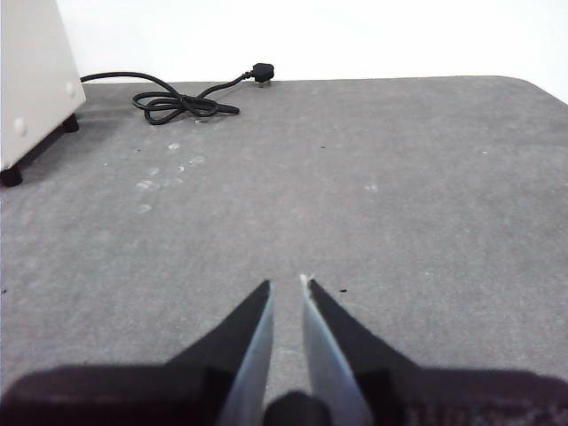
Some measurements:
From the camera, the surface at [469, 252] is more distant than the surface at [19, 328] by 0.059 meters.
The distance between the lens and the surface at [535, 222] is 0.354 meters.
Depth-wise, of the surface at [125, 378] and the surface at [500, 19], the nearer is the surface at [125, 378].
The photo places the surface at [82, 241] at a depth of 0.339 meters.
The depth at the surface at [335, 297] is 0.284 meters.
